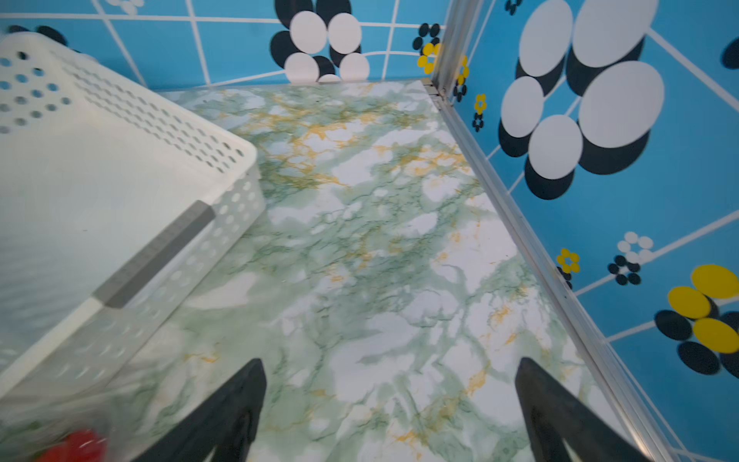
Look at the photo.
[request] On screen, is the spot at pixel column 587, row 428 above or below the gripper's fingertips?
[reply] below
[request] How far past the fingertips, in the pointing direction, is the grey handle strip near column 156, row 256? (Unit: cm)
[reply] about 9.0 centimetres
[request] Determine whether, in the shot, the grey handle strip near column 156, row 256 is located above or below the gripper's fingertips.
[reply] above
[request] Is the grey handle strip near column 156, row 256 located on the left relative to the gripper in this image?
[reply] yes
